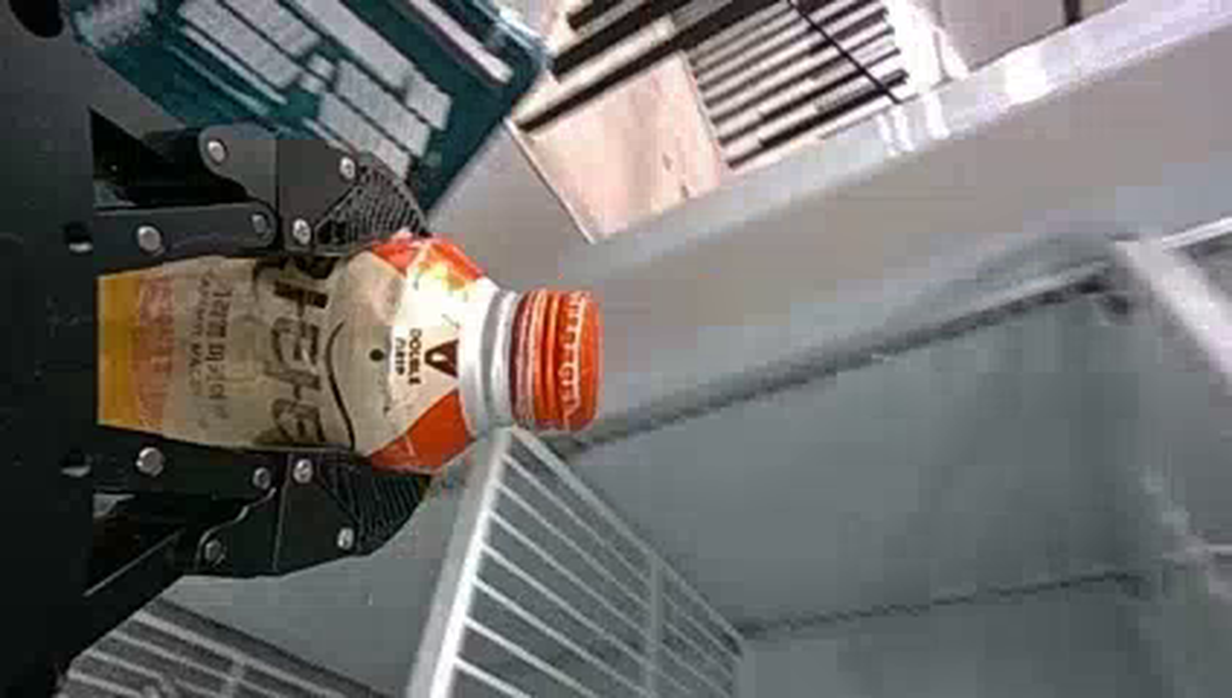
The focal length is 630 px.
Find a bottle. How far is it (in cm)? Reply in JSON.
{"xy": [370, 353], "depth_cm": 14.1}
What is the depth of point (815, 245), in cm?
26.2
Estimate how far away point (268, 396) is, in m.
0.15
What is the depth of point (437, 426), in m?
0.15
